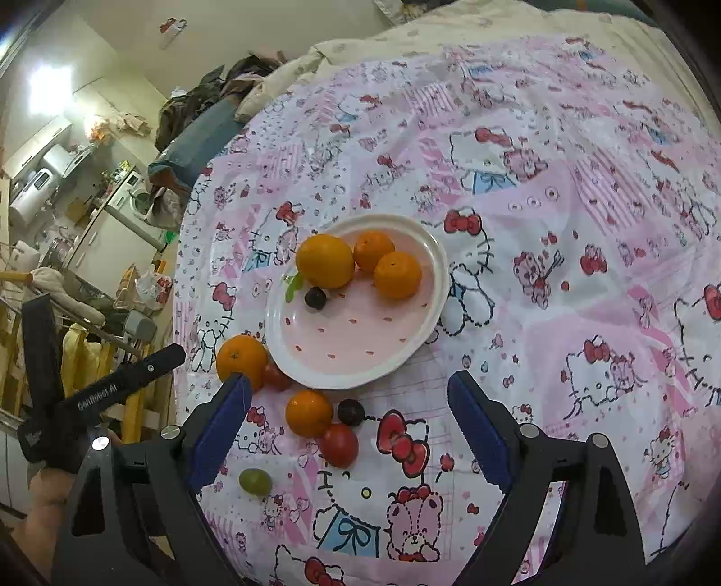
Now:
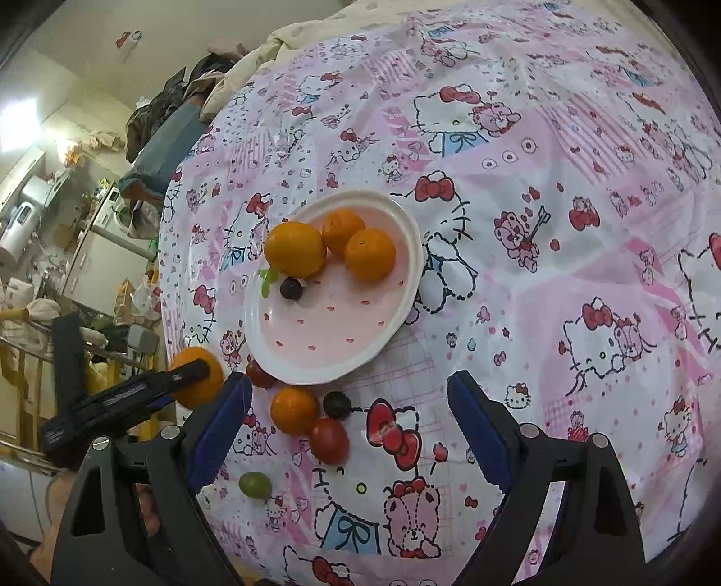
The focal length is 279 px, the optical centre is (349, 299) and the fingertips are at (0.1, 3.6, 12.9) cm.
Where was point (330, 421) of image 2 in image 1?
[342, 426]
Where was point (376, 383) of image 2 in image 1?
[392, 395]
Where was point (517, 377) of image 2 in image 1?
[522, 399]
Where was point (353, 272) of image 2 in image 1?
[379, 290]
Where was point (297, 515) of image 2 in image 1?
[297, 515]
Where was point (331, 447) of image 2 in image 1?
[341, 452]
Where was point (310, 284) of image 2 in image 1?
[334, 296]
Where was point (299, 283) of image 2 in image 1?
[324, 294]
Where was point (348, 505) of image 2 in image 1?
[351, 508]
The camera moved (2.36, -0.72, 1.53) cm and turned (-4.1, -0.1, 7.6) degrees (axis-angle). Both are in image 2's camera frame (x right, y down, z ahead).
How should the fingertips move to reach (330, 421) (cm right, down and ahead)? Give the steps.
Same point in image 1: (342, 426)
Lens distortion: too large to triangulate
Depth by eye ≈ 20.5 cm
Right of the camera ≈ -1.5 cm
Down from the camera ≈ 9.6 cm
Offset = (right, down, depth) − fingertips = (-1.5, 9.6, 20.5) − (0.1, 3.6, 12.9) = (-1.6, 6.0, 7.6) cm
Is that point where the fingertips would close? no
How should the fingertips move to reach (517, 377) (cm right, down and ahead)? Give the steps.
Same point in image 1: (522, 399)
Lens distortion: too large to triangulate
Depth by eye ≈ 14.7 cm
Right of the camera ≈ 10.5 cm
Down from the camera ≈ 4.9 cm
Offset = (right, down, depth) − fingertips = (10.5, 4.9, 14.7) − (0.1, 3.6, 12.9) = (10.4, 1.3, 1.8) cm
Is that point where the fingertips would close? no
